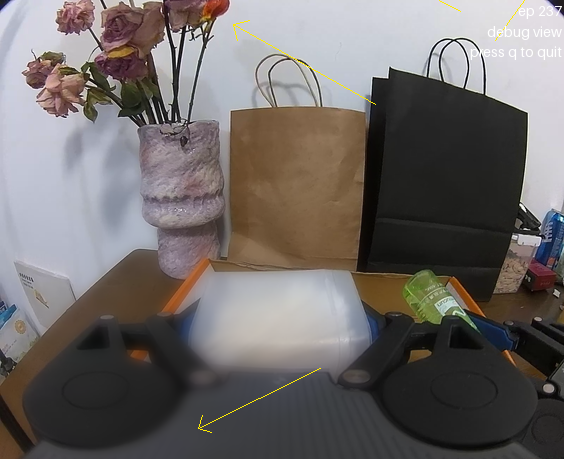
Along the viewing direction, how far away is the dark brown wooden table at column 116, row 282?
0.373 m
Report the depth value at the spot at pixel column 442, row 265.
0.339 m
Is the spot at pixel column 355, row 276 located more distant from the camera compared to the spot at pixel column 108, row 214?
no
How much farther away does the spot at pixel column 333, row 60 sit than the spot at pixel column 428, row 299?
0.184 m
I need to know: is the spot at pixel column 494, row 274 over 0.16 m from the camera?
yes
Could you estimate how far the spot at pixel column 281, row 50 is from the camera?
0.352 m
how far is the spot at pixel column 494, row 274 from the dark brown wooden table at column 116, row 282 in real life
0.633 m
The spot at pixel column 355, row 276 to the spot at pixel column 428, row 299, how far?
0.148 m
